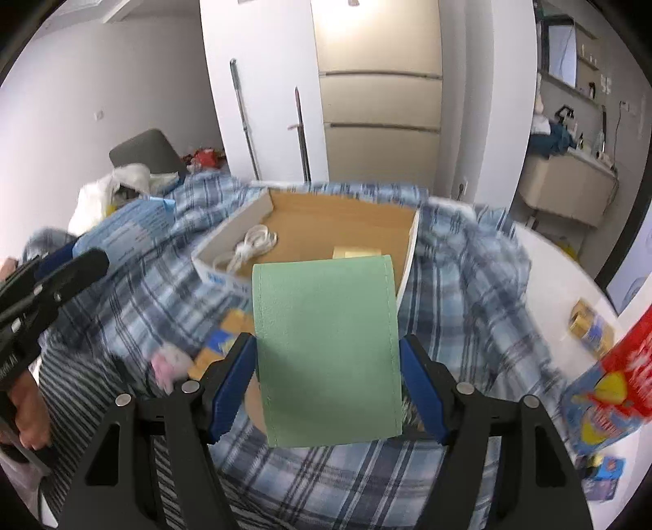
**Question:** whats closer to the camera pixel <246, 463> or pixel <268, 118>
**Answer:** pixel <246, 463>

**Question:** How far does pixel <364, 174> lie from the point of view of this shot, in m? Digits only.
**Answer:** 1.13

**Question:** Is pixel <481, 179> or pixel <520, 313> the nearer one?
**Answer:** pixel <520, 313>

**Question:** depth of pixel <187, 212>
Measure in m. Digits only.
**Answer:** 0.41

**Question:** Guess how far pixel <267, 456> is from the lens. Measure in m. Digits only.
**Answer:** 0.16

